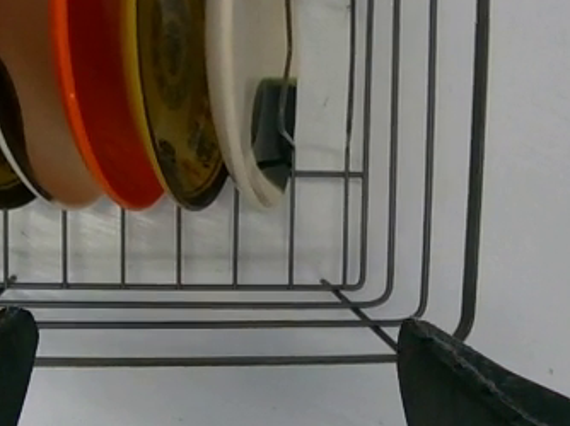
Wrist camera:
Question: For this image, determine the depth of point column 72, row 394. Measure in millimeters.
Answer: 366 mm

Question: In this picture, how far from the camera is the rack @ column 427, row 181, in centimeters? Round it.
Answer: 40 cm

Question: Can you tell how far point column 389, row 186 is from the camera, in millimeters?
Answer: 397 mm

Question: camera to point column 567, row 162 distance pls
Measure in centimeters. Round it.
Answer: 42 cm

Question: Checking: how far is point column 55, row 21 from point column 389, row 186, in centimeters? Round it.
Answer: 23 cm

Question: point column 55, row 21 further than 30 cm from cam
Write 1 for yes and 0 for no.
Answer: 0

